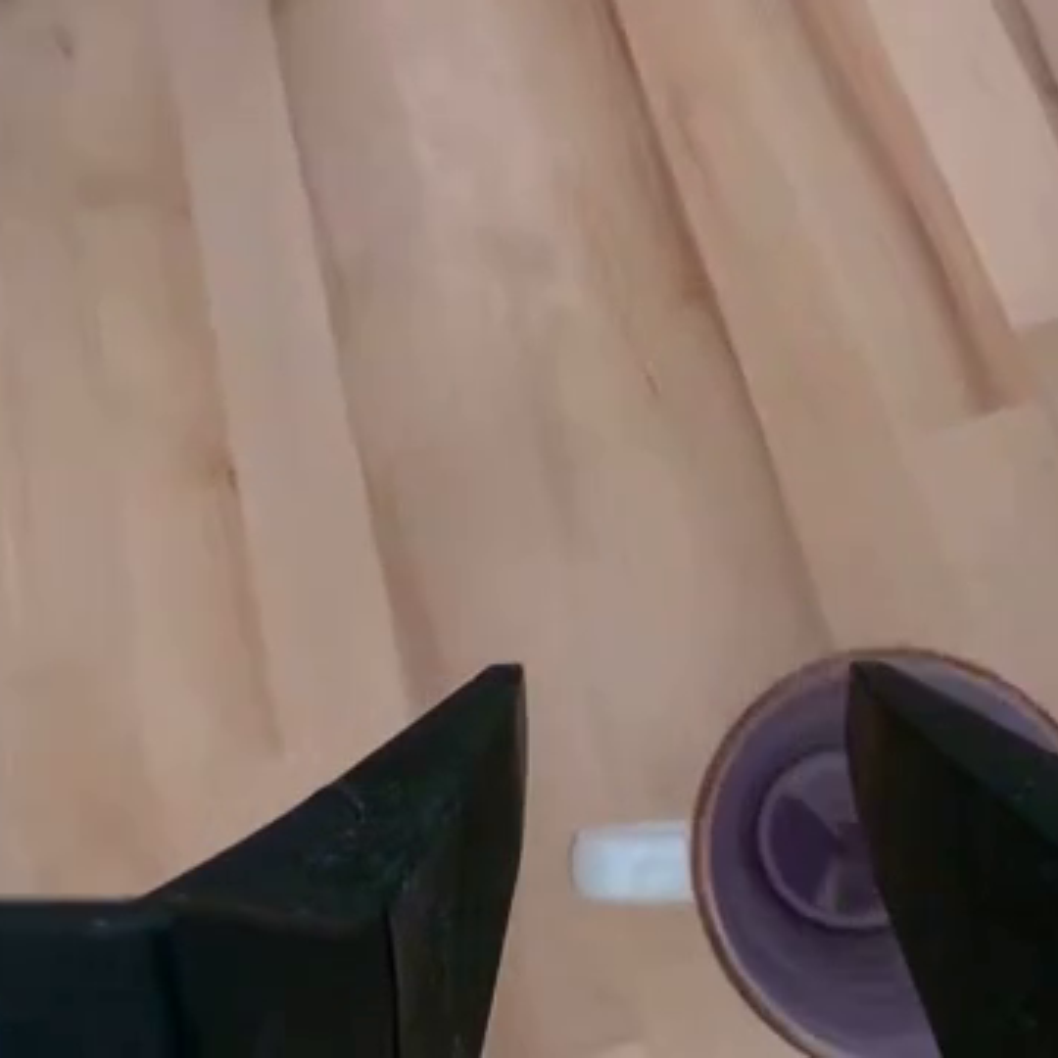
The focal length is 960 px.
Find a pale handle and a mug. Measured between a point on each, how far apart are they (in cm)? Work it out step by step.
Pale handle: pixel (630, 856), depth ≈ 21.9 cm
Mug: pixel (833, 971), depth ≈ 20.0 cm
Offset across the image ≈ 4.6 cm
Depth offset = 21.9 − 20.0 = 1.9 cm
Straight-line distance = √(offset across the image² + depth offset²) = √(4.6² + 1.9²) = 5.0 cm
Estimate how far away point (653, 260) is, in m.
0.351
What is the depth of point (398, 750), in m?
0.082
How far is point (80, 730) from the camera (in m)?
0.328
